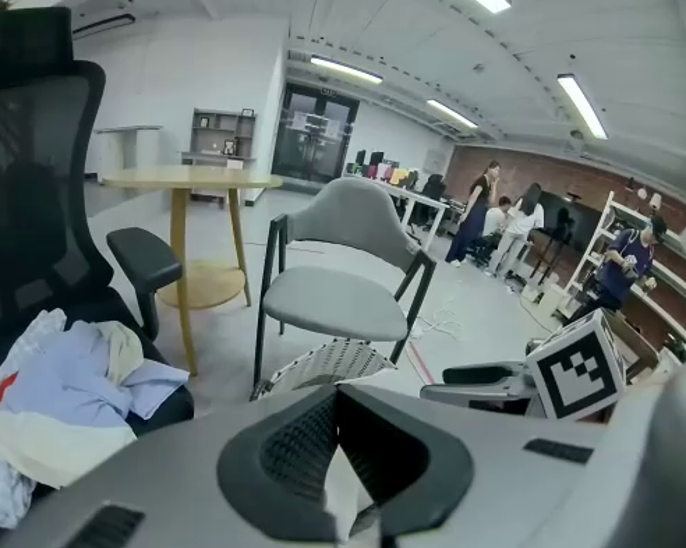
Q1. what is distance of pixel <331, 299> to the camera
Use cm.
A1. 62.3

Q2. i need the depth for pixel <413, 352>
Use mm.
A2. 1135

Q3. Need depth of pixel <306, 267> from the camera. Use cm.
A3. 76.7

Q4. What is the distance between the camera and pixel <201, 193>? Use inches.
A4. 99.1

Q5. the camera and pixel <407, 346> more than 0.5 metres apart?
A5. yes

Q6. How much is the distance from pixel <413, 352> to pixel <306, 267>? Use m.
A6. 0.808

